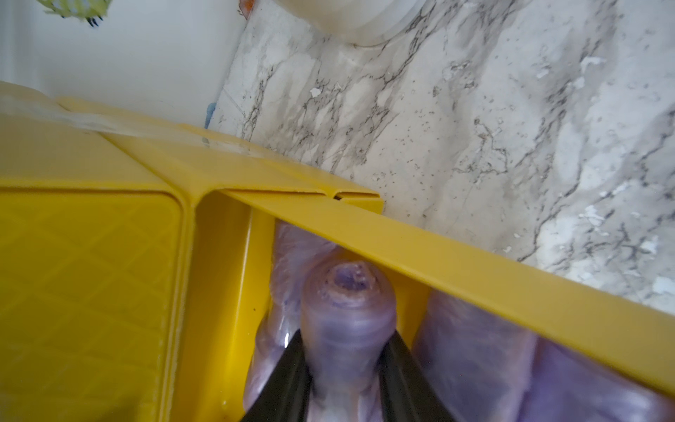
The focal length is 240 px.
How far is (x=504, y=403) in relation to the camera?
0.074m

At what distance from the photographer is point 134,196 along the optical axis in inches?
2.36

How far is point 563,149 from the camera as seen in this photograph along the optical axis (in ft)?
0.455

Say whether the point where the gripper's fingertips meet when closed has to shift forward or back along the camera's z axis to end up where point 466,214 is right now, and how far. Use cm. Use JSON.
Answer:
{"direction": "forward", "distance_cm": 7.2}

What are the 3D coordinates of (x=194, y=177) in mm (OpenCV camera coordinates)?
(-48, -10, 78)

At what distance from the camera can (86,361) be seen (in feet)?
0.209

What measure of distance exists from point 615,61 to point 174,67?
0.378m

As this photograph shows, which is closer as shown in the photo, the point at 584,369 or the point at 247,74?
the point at 584,369

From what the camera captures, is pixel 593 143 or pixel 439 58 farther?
pixel 439 58

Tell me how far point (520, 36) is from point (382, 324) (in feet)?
0.598

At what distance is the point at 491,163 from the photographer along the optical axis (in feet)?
0.519

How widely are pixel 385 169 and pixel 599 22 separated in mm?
140

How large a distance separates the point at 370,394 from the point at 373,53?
0.218 metres

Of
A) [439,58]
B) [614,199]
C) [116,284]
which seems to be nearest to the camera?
[116,284]

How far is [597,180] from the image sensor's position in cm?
13.2

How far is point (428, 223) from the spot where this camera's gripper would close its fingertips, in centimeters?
11.7

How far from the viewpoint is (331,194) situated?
0.137m

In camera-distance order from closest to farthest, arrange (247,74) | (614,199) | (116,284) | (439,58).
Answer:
1. (116,284)
2. (614,199)
3. (439,58)
4. (247,74)

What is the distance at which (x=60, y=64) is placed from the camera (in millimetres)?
214

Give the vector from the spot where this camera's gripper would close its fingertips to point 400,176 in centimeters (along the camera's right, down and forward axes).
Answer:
(4.9, -7.6, 9.6)

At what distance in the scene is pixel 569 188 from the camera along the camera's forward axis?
5.43 inches

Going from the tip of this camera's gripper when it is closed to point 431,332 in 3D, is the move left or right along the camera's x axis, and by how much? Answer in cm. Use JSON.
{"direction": "right", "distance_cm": 3.3}

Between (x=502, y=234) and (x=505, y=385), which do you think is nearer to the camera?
(x=505, y=385)

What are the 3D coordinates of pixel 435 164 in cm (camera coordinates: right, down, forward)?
(7.2, -3.2, 17.7)

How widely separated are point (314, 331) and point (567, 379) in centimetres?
7.6

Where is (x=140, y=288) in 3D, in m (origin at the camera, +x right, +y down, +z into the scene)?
(-0.057, 0.021, 0.068)

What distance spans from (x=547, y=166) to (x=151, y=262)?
19.9cm
